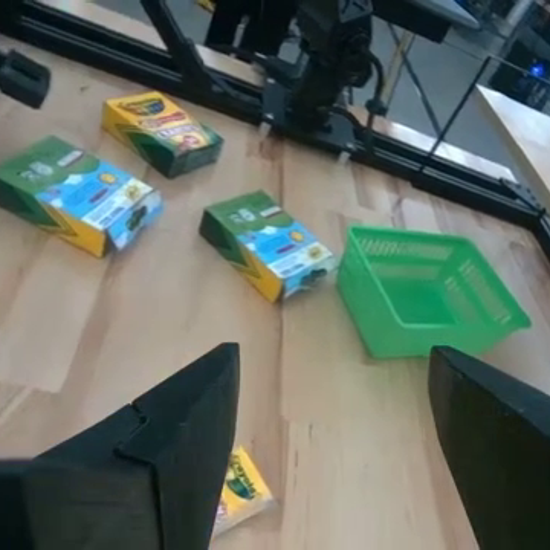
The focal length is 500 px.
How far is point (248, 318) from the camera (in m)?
0.39
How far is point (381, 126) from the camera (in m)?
0.76
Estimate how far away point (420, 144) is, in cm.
76.6
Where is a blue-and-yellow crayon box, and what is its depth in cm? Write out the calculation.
Pixel: (265, 243)
Opposite edges: (223, 202), (310, 286)
Size in pixels = sqrt((310 - 223)^2 + (286 - 202)^2) = 121 px
Actual size ≈ 10.4 cm
Distance = focal length * actual size / size in pixels = 500 * 10.4 / 121 = 43.0 cm
